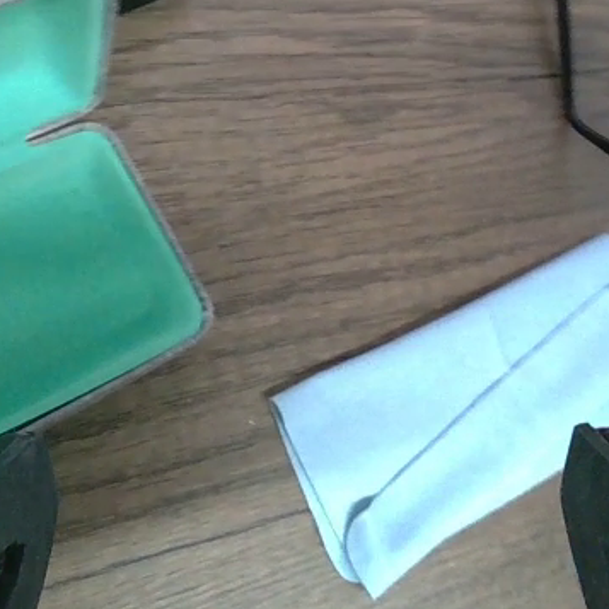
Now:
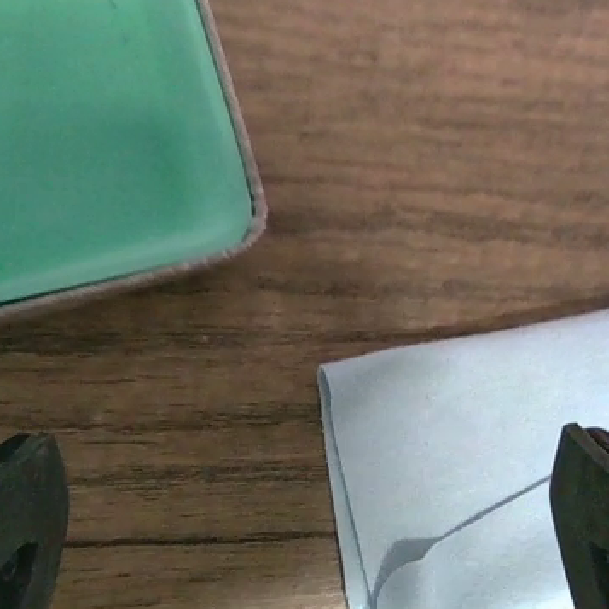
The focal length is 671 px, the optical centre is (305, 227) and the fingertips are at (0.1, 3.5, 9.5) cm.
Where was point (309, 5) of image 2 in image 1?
[206, 159]
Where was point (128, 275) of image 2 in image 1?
[134, 369]
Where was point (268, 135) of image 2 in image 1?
[198, 253]
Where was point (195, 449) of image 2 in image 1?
[201, 476]
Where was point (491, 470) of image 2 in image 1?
[401, 439]
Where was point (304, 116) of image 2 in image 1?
[219, 234]
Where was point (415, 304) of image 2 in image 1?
[324, 341]
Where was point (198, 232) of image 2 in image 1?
[168, 331]
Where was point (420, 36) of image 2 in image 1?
[285, 160]
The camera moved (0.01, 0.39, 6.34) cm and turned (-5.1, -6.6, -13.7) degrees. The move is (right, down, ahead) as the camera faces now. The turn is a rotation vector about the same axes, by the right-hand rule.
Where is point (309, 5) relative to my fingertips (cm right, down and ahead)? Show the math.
In image 1: (206, 159)
Lens distortion: small
Without the rotation = (206, 159) rotated by (5.1, 6.6, 13.7) degrees = (309, 87)
Disparity in y = 87 - 5 = 82 px
Pixels from centre = 87 - 227 = -140 px
Depth = (focal length * move down - pixels from centre * move ahead) / disparity = (671 * 0.39 - (-140) * 6.34) / 82 = (261.69 - (-887.6)) / 82 = 1149.29 / 82 = 14.0 cm
Right of the camera = (x - centre x) * depth / focal length = (309 - 305) * 14.0 / 671 = 0.1 cm
Down from the camera = (y - centre y) * depth / focal length = (5 - 227) * 14.0 / 671 = -4.6 cm
Offset = (right, down, depth) - fingertips = (0.1, -4.6, 14.0) - (0.1, 3.5, 9.5) = (0.0, -8.1, 4.5) cm
Would closing now pinch that exact spot? no
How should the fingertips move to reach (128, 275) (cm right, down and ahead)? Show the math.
In image 1: (134, 369)
Lens distortion: small
Without the rotation = (134, 369) rotated by (5.1, 6.6, 13.7) degrees = (195, 272)
Disparity in x = 195 - 128 = 67 px
Pixels from centre = 195 - 305 = -110 px
Depth = (focal length * move right - pixels from centre * move ahead) / disparity = (671 * 0.01 - (-110) * 6.34) / 67 = (6.71 - (-697.4)) / 67 = 704.11 / 67 = 10.5 cm
Right of the camera = (x - centre x) * depth / focal length = (128 - 305) * 10.5 / 671 = -2.8 cm
Down from the camera = (y - centre y) * depth / focal length = (275 - 227) * 10.5 / 671 = 0.8 cm
Offset = (right, down, depth) - fingertips = (-2.8, 0.8, 10.5) - (0.1, 3.5, 9.5) = (-2.9, -2.7, 1.0) cm
Would closing now pinch that exact spot? no
